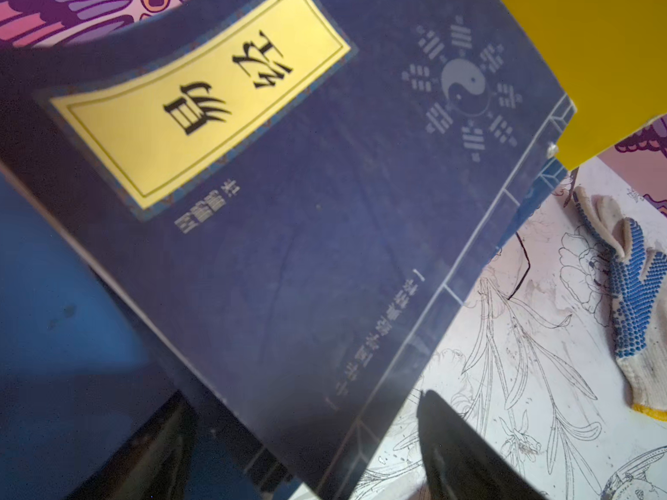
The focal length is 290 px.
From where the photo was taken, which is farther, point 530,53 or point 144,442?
point 530,53

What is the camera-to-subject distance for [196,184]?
0.078 meters

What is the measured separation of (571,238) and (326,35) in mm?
368

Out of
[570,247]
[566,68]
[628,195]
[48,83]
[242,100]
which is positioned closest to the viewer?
[48,83]

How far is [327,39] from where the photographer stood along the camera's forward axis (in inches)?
4.12

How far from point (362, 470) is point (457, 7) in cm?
16.9

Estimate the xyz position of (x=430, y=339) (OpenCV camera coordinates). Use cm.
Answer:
(3.1, 2.7, 10.0)

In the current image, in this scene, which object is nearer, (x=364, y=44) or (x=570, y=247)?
(x=364, y=44)

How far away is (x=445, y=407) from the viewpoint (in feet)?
0.285

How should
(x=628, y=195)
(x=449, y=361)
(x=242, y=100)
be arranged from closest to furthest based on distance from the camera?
(x=242, y=100) → (x=449, y=361) → (x=628, y=195)

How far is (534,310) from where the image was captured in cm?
31.2

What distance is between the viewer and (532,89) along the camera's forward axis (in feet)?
0.457

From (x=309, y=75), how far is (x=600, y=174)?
0.450m

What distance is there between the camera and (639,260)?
34.0 centimetres

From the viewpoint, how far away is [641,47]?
0.122 metres

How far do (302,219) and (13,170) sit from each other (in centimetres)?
6.9

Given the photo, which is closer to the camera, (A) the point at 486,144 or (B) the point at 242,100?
(B) the point at 242,100

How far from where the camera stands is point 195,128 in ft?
0.264

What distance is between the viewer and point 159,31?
81 millimetres

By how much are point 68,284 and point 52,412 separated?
3.9 centimetres

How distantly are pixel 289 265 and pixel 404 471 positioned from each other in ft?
0.756

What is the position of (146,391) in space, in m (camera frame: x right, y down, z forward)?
(-0.064, 0.045, 0.094)

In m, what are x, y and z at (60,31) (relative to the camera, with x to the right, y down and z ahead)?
(-0.225, -0.169, 0.211)
